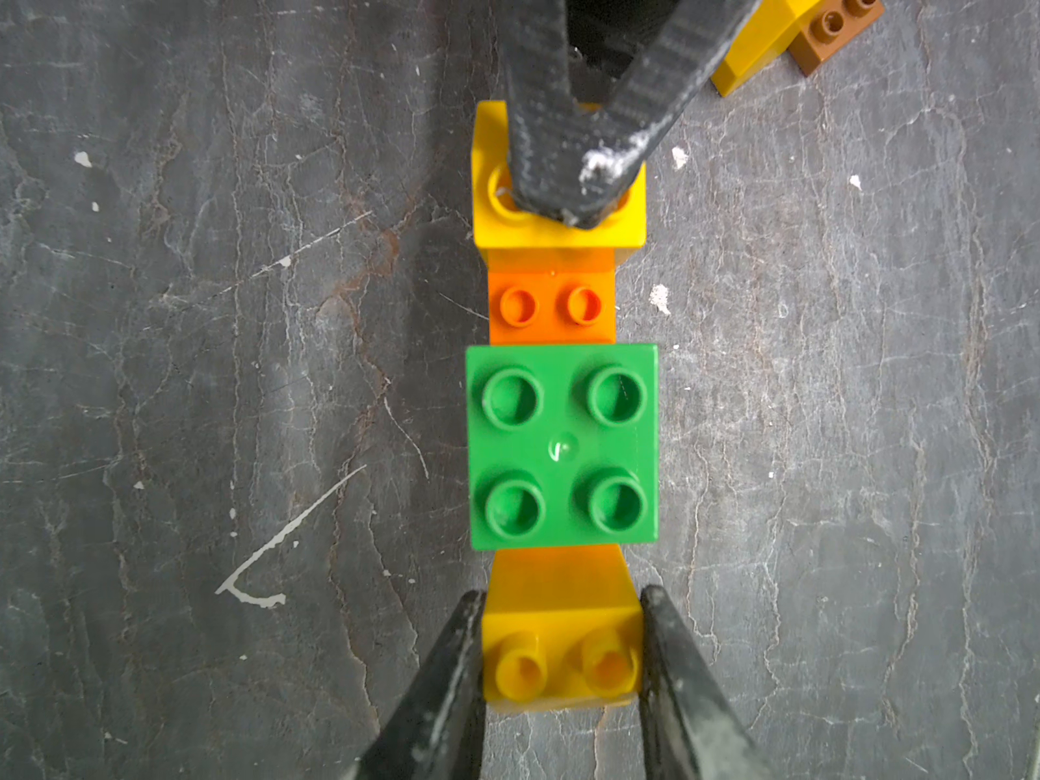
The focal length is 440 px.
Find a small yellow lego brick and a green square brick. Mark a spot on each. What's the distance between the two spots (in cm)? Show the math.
Small yellow lego brick: pixel (562, 619), depth: about 7.9 cm
Green square brick: pixel (562, 407), depth: about 7.9 cm
Offset across the image: about 3.6 cm
Depth offset = 7.9 - 7.9 = 0.0 cm
Distance = sqrt(offset across the image^2 + depth offset^2) = sqrt(3.6^2 + 0.0^2) = 3.6 cm
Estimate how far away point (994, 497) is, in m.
0.172
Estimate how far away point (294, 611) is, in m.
0.153
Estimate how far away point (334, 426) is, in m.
0.152
